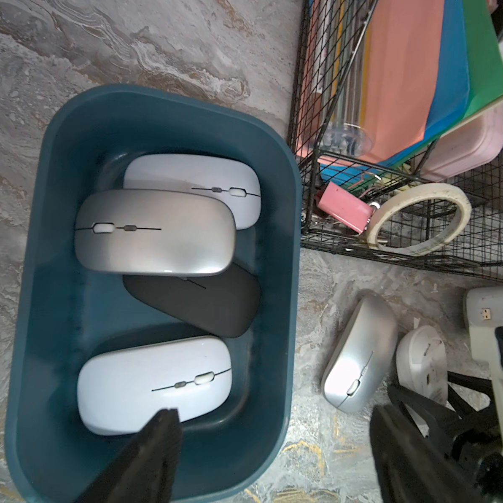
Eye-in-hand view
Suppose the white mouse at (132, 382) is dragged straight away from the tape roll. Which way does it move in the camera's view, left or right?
Left.

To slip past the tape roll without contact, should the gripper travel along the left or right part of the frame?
Left.

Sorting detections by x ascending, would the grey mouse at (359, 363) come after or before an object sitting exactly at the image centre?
After.

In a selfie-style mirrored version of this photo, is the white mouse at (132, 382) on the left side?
No.

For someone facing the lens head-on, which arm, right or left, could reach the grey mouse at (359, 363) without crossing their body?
Left.

